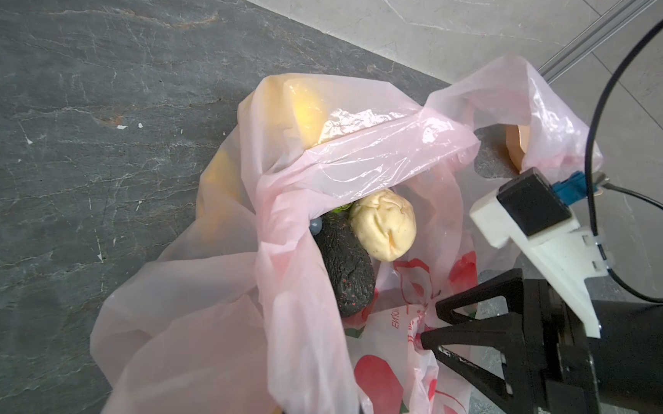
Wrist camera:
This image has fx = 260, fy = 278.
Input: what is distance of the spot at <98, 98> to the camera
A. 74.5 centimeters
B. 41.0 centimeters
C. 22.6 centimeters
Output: C
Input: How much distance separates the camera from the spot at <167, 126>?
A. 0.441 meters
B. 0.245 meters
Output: B
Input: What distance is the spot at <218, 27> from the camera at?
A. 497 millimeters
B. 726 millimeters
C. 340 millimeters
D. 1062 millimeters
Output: C
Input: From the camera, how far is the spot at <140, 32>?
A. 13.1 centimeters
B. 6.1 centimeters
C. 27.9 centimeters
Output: C
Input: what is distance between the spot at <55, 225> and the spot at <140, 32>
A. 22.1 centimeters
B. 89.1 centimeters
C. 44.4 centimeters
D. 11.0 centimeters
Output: A
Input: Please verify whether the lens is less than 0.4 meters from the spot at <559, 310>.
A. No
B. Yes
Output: B
